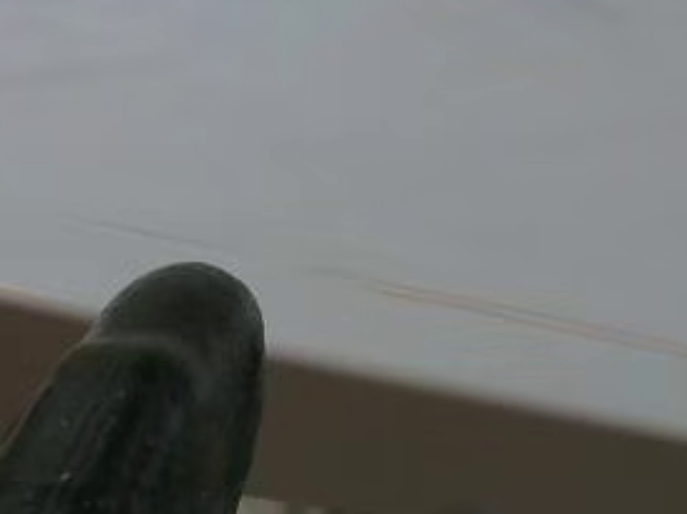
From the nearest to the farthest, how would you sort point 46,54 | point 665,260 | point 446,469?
1. point 446,469
2. point 665,260
3. point 46,54

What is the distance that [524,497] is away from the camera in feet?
0.783

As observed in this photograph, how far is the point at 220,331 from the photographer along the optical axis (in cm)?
9.0

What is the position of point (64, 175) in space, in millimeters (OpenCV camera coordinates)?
(-75, -22, 281)

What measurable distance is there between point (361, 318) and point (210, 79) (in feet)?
0.500

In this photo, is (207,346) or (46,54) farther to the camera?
(46,54)

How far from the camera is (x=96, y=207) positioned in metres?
0.269

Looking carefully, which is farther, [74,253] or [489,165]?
[489,165]

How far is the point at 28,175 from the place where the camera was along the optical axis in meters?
0.278

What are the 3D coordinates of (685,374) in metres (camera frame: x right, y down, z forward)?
(0.084, 0.029, 0.243)

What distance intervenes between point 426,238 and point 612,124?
0.484 ft

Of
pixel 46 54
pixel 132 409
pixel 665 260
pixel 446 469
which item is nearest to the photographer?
pixel 132 409

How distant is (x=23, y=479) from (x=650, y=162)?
33.4cm

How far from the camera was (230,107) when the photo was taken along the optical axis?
0.343 m

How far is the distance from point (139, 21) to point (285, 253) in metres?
0.180

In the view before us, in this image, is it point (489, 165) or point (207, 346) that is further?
point (489, 165)

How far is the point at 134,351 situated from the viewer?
77mm

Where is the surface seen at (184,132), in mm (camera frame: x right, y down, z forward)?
(-49, -39, 319)

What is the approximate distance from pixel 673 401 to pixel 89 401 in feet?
0.616

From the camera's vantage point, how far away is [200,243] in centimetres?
26.1

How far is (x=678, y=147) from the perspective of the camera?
386 mm

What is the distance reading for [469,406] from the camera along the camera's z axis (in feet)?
0.754
